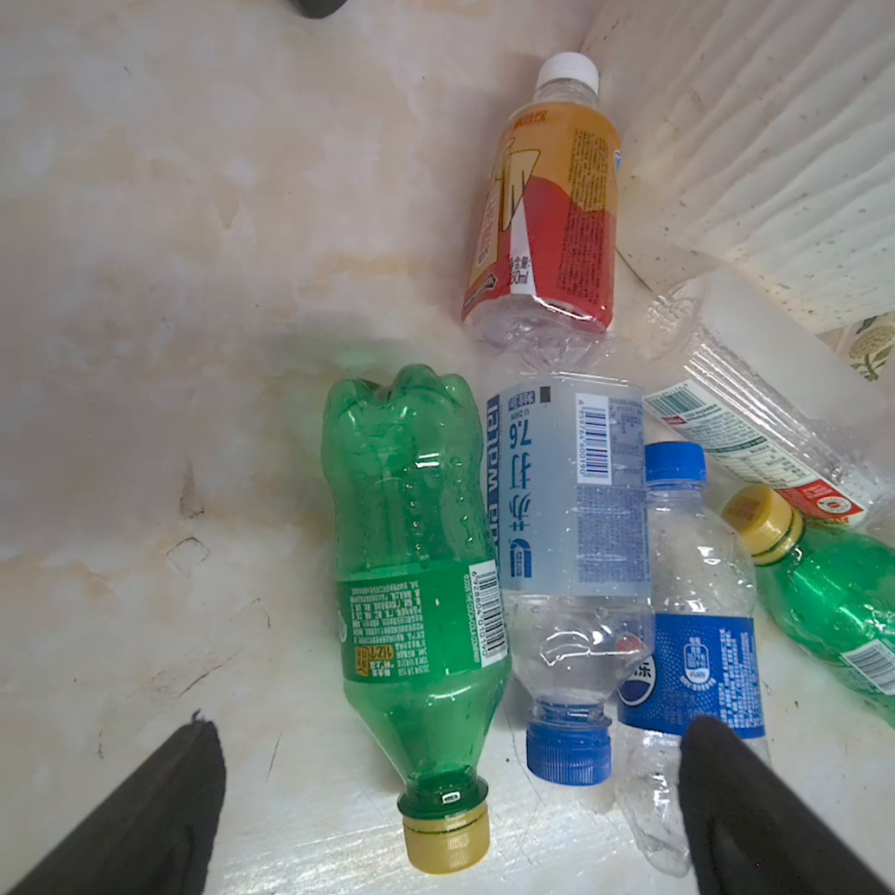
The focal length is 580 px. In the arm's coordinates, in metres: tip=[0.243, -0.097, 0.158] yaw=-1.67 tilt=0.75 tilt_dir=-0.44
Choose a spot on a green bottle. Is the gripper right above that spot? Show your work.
Green bottle: at (421, 621)
Where the gripper would land: (351, 671)
Gap right in the image ≈ 0.020 m
Gap up in the image ≈ 0.015 m
Image right, in the arm's axes = (cos(yaw), sin(yaw)) = (cos(-1.67), sin(-1.67)) = (-0.099, -0.995)
Image up, in the arm's axes = (-sin(yaw), cos(yaw)) = (0.995, -0.099)
Move = gap right × image right + gap up × image up = 0.020 × (-0.099, -0.995) + 0.015 × (0.995, -0.099) = (0.013, -0.021) m
Target = tip + move = (0.243, -0.097) + (0.013, -0.021) = (0.256, -0.118) m
Distance to move = √(0.013² + (-0.021)²) = 0.025 m
Lined up (within 0.02 m)? 0.025 ≥ 0.02, so no
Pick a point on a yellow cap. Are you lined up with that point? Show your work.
Yellow cap: at (445, 842)
Where the gripper would land: (351, 671)
Gap right in the image ≈ 0.033 m
Gap up in the image ≈ -0.051 m
Image right, in the arm's axes = (cos(yaw), sin(yaw)) = (cos(-1.67), sin(-1.67)) = (-0.099, -0.995)
Image up, in the arm's axes = (-sin(yaw), cos(yaw)) = (0.995, -0.099)
Move = gap right × image right + gap up × image up = 0.033 × (-0.099, -0.995) + (-0.051) × (0.995, -0.099) = (-0.054, -0.028) m
Target = tip + move = (0.243, -0.097) + (-0.054, -0.028) = (0.189, -0.125) m
Distance to move = √((-0.054)² + (-0.028)²) = 0.061 m
Lined up (within 0.02 m)? 0.061 ≥ 0.02, so no
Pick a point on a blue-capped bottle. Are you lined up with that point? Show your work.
Blue-capped bottle: at (698, 676)
Where the gripper would land: (351, 671)
Gap right in the image ≈ 0.129 m
Gap up in the image ≈ -0.006 m
Image right, in the arm's axes = (cos(yaw), sin(yaw)) = (cos(-1.67), sin(-1.67)) = (-0.099, -0.995)
Image up, in the arm's axes = (-sin(yaw), cos(yaw)) = (0.995, -0.099)
Move = gap right × image right + gap up × image up = 0.129 × (-0.099, -0.995) + (-0.006) × (0.995, -0.099) = (-0.019, -0.128) m
Target = tip + move = (0.243, -0.097) + (-0.019, -0.128) = (0.224, -0.225) m
Distance to move = √((-0.019)² + (-0.128)²) = 0.129 m
Lined up (within 0.02 m)? 0.129 ≥ 0.02, so no
